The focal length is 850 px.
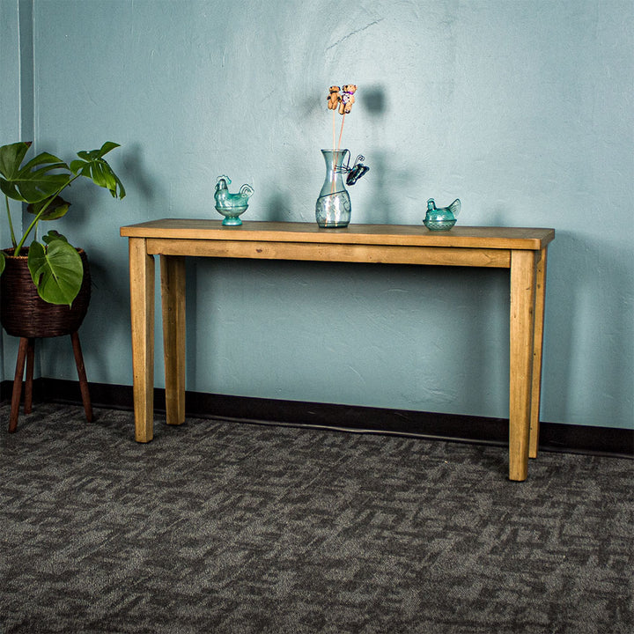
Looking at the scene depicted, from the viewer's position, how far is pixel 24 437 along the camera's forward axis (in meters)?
3.24

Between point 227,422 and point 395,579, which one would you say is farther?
point 227,422

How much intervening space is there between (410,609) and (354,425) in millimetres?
1412

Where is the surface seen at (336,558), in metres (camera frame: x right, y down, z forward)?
(0.05, 0.64, 2.25)

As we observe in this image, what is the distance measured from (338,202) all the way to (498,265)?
2.06 ft

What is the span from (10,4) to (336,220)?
1.69 meters

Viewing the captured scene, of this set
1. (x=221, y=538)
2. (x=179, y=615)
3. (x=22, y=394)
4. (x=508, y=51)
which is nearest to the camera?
(x=179, y=615)

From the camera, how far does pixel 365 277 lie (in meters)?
3.29

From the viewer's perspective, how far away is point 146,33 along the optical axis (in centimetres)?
342

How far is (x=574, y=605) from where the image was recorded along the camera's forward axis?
2.02 meters

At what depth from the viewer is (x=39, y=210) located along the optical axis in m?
3.47

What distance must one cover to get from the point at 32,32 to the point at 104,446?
176 centimetres

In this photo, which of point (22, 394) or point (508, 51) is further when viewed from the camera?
point (22, 394)

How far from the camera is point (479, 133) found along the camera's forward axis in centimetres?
309

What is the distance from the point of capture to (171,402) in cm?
340

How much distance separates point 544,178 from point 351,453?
1.20 m

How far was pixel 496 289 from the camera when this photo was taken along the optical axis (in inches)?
124

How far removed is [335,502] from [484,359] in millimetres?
901

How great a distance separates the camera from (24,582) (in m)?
2.10

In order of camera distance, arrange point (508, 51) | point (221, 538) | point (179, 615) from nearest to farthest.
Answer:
point (179, 615)
point (221, 538)
point (508, 51)

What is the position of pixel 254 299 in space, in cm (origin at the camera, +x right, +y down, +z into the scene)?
(-25, -7, 344)

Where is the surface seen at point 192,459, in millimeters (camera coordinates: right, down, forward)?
(-440, 503, 3014)

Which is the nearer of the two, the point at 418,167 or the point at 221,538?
the point at 221,538
